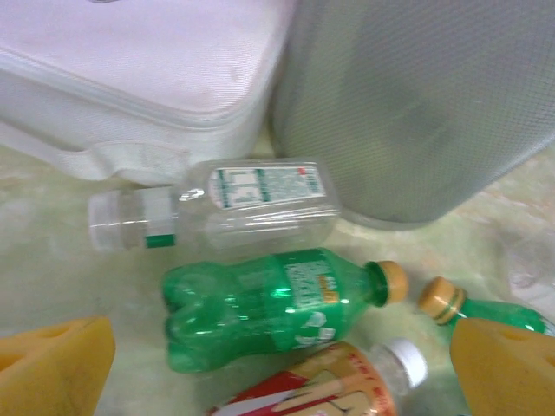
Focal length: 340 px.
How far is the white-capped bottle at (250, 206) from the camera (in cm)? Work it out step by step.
True size ≈ 15.9 cm
Edges: (89, 210), (339, 205)
Apparent size = sqrt((339 - 89)^2 + (210 - 205)^2) = 250 px
Depth = focal length * true size / apparent size = 340 * 15.9 / 250 = 21.6 cm
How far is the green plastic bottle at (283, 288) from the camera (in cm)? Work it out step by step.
True size ≈ 5.5 cm
Edges: (279, 254), (291, 349)
Apparent size = sqrt((291 - 279)^2 + (349 - 254)^2) = 96 px
Depth = focal length * true size / apparent size = 340 * 5.5 / 96 = 19.5 cm
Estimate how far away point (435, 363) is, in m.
0.254
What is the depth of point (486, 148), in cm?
19.7
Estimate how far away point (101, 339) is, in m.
0.089
